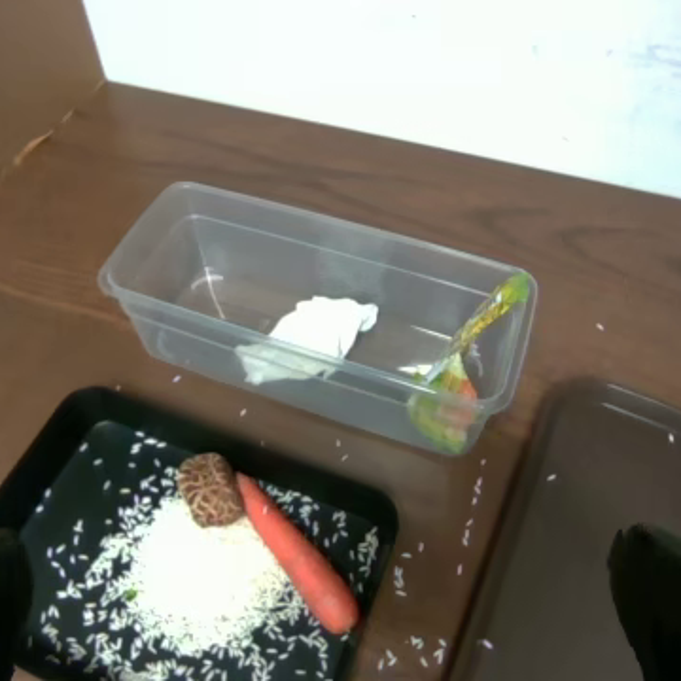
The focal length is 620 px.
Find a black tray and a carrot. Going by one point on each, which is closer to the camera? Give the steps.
Black tray: at (95, 424), depth ≈ 49.4 cm
Carrot: at (326, 594), depth ≈ 39.5 cm
Compare the depths: 39.5 < 49.4
Answer: carrot
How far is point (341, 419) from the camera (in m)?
0.493
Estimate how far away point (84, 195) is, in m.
0.672
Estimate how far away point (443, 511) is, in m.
0.456
